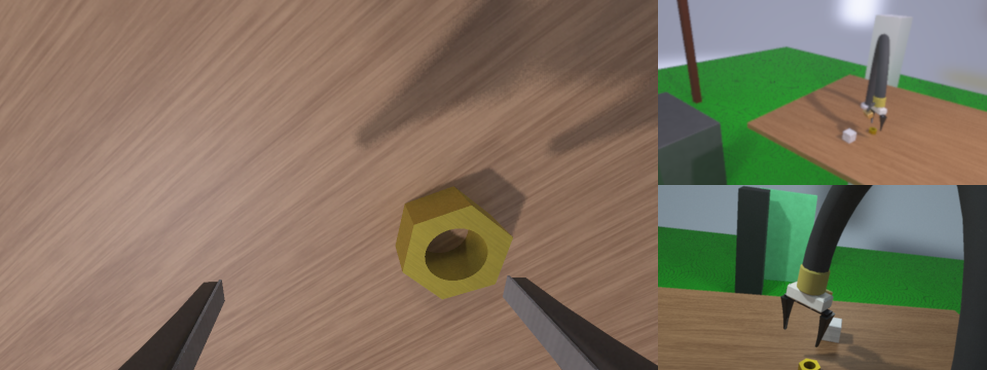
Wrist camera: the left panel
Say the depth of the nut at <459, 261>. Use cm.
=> 13 cm
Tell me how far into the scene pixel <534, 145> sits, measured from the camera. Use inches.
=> 5 in
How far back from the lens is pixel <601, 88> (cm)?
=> 12 cm
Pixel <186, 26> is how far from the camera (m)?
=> 0.12 m
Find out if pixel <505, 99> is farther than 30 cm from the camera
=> no
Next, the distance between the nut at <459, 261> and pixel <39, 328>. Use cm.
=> 24 cm
